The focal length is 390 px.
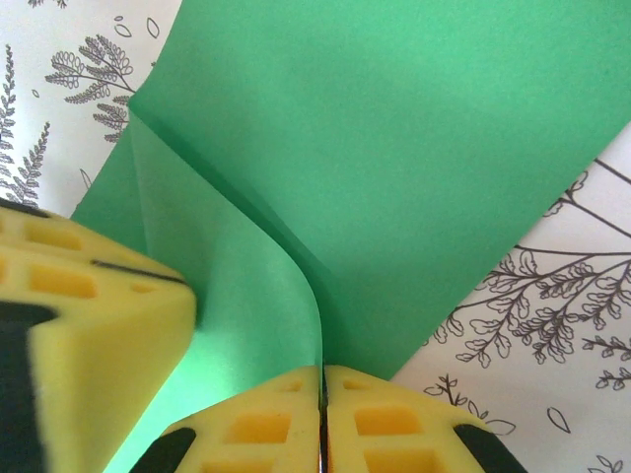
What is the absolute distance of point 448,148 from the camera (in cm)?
7.7

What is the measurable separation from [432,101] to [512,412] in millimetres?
66

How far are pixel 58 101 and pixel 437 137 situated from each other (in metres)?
0.111

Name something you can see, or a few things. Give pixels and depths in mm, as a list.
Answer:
- paper (414, 148): 79 mm

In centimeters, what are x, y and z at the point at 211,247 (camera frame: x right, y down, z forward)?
(-2.6, 0.3, 9.5)

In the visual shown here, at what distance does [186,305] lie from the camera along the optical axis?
0.086 m

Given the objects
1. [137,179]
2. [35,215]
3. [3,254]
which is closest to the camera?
[3,254]

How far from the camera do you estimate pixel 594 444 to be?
0.074 m

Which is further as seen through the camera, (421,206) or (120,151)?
(120,151)

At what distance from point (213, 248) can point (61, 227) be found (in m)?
0.033

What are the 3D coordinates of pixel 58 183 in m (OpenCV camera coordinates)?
(-0.081, -0.016, 0.119)

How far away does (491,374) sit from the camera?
8.0 cm

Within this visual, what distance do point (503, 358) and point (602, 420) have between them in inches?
0.80

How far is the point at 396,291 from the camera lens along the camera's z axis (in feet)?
0.277

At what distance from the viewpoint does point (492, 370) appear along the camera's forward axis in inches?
3.13

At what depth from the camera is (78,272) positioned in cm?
6.9

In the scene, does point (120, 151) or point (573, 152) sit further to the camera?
point (120, 151)

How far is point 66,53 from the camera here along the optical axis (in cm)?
11.1
